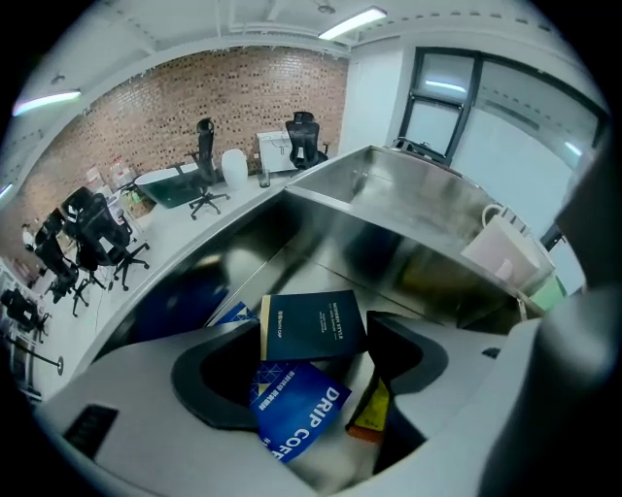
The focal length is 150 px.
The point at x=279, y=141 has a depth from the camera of 6.8 feet.
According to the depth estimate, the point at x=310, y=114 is 5.0 feet from the camera.
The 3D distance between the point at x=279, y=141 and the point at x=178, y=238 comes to 6.9 feet.
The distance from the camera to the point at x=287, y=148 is 7.2 feet.
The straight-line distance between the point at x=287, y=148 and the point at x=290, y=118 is 2.5 feet.
